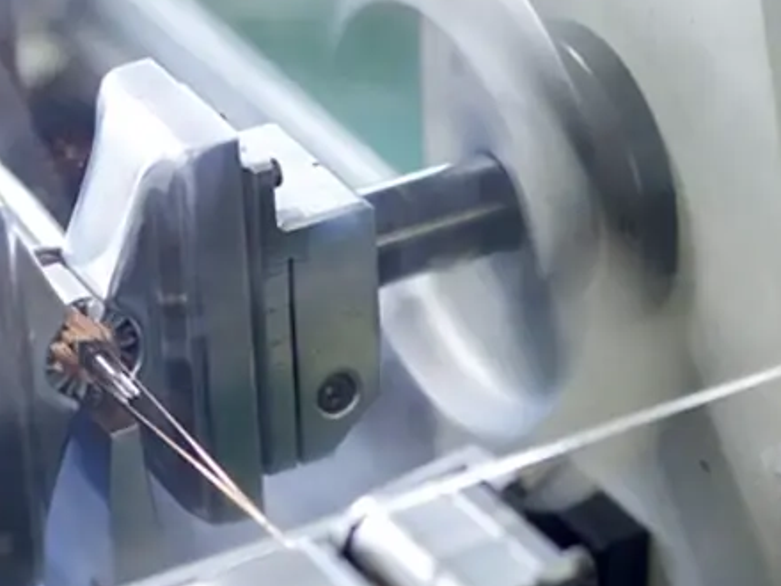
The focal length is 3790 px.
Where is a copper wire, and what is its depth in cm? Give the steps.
Pixel: (142, 407)
Edge pixels: (61, 329), (284, 540)
Size in the image = sqrt((284 - 61)^2 + (540 - 329)^2) = 307 px
Actual size: about 9.1 cm
Depth = focal length * actual size / size in the image = 3790 * 9.1 / 307 = 112.3 cm
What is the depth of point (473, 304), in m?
1.205
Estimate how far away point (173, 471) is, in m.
1.130
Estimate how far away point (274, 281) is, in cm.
113.6
